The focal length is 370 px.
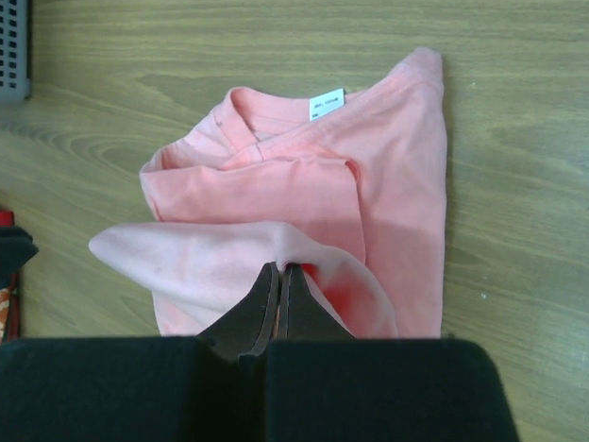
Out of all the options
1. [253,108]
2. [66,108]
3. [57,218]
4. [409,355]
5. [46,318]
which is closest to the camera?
[409,355]

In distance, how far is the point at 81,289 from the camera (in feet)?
1.412

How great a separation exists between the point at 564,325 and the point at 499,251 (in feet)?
0.165

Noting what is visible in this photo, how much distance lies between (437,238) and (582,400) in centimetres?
11.5

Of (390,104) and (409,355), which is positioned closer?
(409,355)

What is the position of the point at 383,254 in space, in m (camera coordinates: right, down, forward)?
(0.055, 0.021, 0.227)

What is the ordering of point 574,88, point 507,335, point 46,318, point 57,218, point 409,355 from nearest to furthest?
point 409,355 → point 574,88 → point 507,335 → point 57,218 → point 46,318

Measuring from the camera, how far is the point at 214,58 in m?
0.291

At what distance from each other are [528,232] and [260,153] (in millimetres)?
174

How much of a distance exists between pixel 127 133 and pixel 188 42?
0.109m

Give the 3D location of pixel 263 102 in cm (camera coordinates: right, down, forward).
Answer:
(-2.2, -8.6, 26.8)

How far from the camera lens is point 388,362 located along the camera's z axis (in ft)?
0.107

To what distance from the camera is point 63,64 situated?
1.284ft

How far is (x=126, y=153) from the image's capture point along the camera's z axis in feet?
1.178

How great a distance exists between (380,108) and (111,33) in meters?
0.279

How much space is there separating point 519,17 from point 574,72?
0.040 m

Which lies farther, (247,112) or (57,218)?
(57,218)

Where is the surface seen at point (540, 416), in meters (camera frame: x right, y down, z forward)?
(0.141, 0.112, 0.207)

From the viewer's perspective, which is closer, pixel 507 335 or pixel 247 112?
pixel 507 335

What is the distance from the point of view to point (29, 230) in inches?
18.68

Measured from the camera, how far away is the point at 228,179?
0.273 metres

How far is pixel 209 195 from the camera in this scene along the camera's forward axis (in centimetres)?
27.8

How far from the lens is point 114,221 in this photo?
0.382 metres
